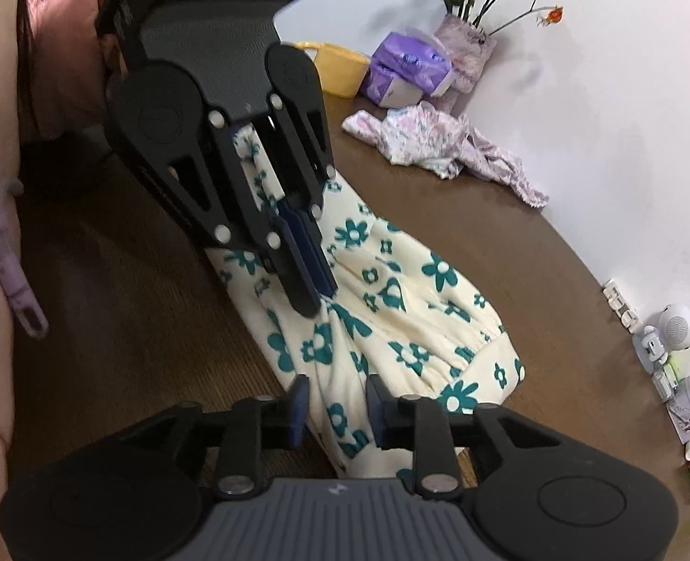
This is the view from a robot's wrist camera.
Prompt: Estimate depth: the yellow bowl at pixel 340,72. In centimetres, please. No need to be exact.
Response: Its depth is about 51 centimetres.

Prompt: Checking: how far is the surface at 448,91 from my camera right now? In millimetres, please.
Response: It's roughly 616 millimetres from the lens.

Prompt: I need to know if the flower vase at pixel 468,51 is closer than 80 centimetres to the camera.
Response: Yes

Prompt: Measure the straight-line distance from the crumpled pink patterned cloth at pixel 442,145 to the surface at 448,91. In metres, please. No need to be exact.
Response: Around 0.27 metres, point to point.

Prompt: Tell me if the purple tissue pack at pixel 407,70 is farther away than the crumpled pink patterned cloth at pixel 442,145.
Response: Yes

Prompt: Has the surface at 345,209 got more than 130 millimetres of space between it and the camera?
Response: Yes

